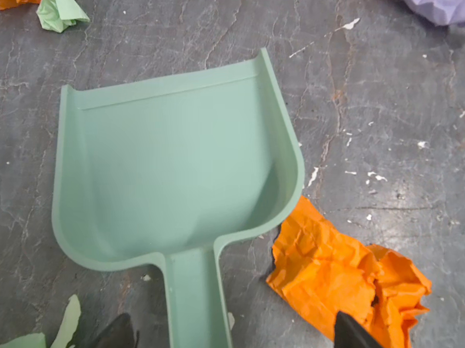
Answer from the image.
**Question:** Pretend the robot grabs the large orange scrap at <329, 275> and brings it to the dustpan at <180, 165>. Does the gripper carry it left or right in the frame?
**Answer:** left

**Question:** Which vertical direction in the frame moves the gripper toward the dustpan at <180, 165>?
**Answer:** up

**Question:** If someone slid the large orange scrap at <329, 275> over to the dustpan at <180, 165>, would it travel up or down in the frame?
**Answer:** up

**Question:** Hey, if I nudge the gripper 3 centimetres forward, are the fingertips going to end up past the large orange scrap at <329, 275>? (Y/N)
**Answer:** N

